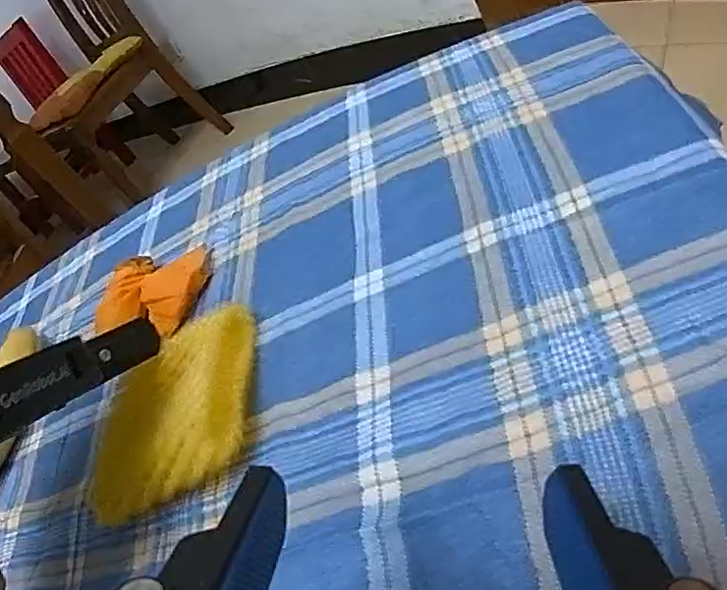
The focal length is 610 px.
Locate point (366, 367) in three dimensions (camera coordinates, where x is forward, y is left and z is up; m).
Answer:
(0.209, -0.001, -0.025)

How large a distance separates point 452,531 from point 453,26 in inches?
55.13

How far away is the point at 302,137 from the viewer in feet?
1.12

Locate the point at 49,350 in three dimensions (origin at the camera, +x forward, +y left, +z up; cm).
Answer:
(16.4, 9.5, -1.6)

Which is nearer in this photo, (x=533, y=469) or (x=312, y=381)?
(x=533, y=469)

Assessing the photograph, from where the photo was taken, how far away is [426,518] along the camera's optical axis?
0.16 metres

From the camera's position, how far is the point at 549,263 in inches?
7.78

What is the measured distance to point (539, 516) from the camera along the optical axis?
145 millimetres

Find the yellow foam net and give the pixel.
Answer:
(180,411)

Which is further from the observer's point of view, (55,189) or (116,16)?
(116,16)

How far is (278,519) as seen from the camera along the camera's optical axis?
0.11 metres

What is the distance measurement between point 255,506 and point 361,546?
0.243 ft

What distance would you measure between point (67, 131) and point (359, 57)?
2.675 feet

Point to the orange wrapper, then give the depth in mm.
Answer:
[155,289], 292 mm

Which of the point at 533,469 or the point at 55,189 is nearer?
the point at 533,469

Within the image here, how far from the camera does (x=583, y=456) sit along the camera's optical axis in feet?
0.49

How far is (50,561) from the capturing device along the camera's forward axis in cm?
23.0

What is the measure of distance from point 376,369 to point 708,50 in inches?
47.98

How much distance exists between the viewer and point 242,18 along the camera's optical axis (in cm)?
159.0
